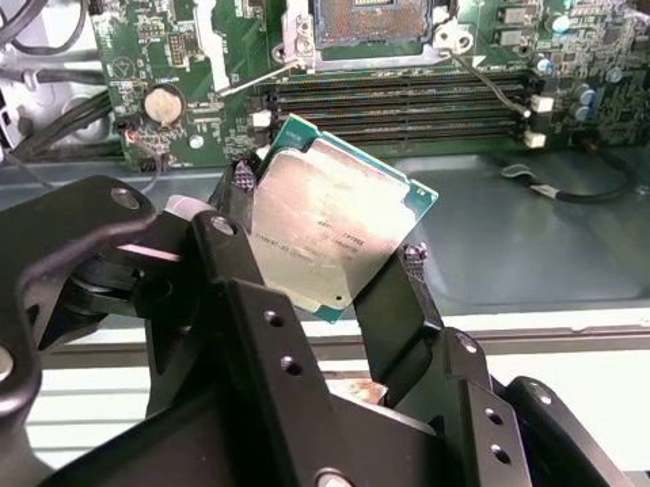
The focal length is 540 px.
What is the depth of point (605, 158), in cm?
28.0
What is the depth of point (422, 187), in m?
0.148
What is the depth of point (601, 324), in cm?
18.8
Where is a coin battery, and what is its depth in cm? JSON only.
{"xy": [162, 102], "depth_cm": 29.2}
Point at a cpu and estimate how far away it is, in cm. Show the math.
Pixel: (329, 221)
Edge pixels: (257, 181), (386, 261)
Size in pixels = √((386 − 257)² + (261 − 181)²) = 152 px
Real size ≈ 4.4 cm
Distance from the camera = focal length × real size / size in pixels = 540 × 4.4 / 152 = 15.6 cm
